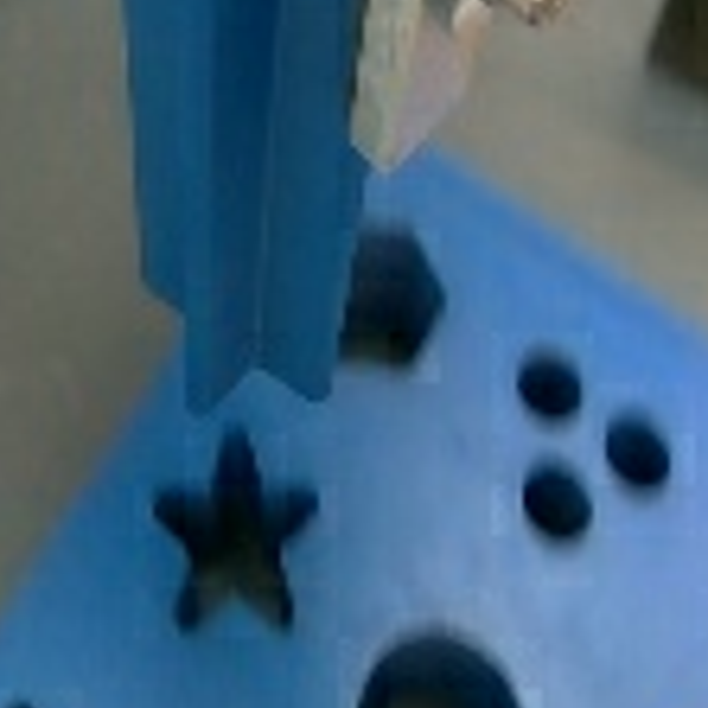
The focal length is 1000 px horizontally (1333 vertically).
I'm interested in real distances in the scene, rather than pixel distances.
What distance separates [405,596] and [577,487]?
5.5cm

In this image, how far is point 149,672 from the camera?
0.26 metres

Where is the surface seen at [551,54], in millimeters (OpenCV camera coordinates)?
(80, -92, 412)

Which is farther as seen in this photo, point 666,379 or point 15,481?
point 15,481

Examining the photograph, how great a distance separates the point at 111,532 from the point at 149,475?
0.02 metres

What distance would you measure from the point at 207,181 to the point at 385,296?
0.20 m

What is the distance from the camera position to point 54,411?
34.2 cm

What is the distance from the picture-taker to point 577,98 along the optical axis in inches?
15.90

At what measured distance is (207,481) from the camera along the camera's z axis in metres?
0.28

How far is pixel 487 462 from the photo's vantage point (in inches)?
11.43

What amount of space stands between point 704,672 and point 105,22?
28.5 centimetres

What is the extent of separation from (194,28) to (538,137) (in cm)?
29.0

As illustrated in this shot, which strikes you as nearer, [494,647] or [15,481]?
[494,647]

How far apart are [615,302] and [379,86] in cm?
20.7

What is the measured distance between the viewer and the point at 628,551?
0.28 metres

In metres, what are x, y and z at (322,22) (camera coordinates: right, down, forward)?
(-0.004, -0.032, 0.127)

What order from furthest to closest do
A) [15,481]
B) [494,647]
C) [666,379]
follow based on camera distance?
1. [15,481]
2. [666,379]
3. [494,647]

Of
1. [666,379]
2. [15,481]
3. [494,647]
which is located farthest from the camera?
[15,481]

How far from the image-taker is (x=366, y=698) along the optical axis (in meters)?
0.28

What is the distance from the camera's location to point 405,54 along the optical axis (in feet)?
0.37

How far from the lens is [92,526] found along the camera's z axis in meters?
0.28

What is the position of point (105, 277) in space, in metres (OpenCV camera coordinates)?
(-0.092, -0.021, 0.363)
